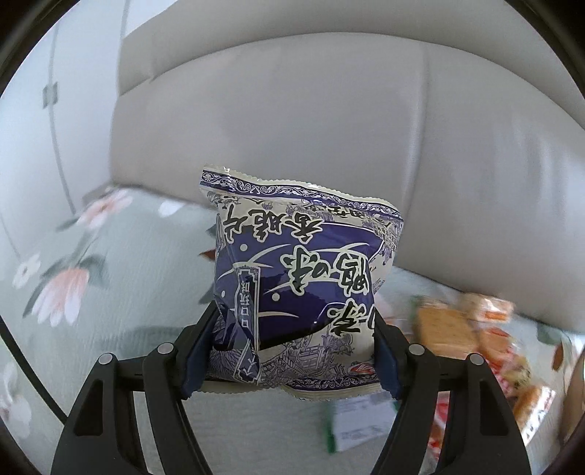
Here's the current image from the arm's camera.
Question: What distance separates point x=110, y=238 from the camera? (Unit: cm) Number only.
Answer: 36.0

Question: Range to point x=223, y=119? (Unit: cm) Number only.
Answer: 32.0

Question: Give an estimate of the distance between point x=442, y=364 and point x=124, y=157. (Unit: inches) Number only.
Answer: 30.9

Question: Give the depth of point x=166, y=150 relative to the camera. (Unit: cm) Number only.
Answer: 42.1

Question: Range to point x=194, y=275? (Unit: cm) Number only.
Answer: 29.5

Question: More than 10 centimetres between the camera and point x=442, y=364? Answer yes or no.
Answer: No

